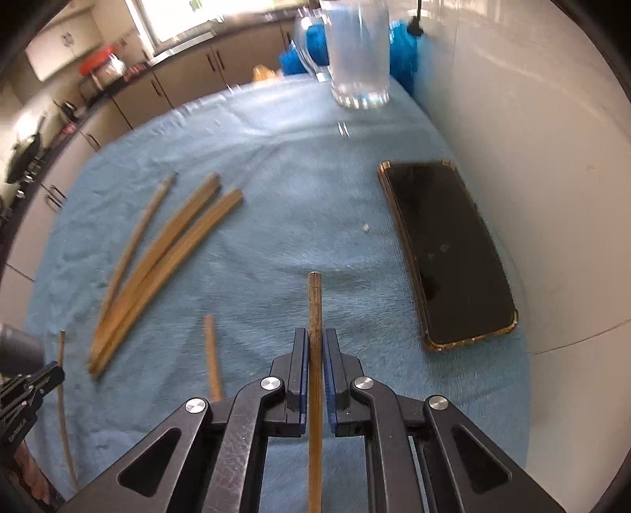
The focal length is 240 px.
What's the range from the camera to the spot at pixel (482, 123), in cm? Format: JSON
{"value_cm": 25.1}
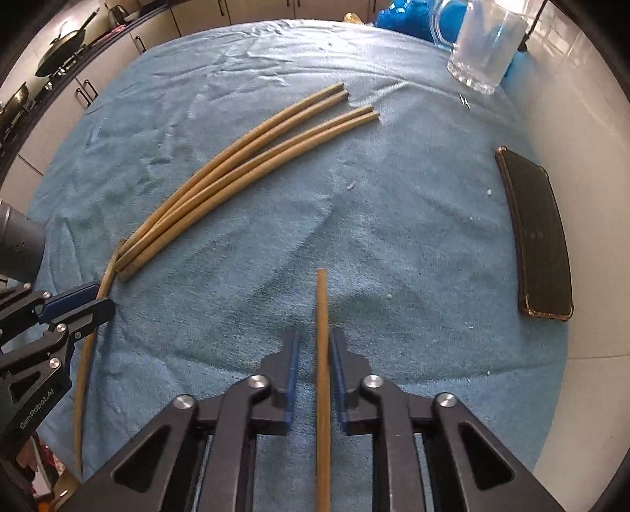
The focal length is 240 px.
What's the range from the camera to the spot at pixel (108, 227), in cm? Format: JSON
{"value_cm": 14.9}
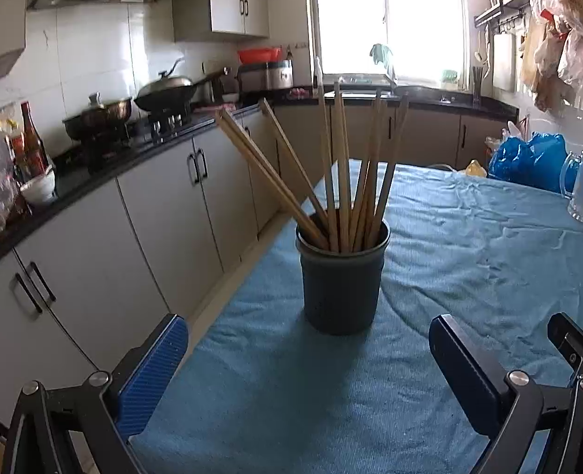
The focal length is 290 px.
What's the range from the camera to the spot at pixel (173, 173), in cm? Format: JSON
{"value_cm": 98.8}
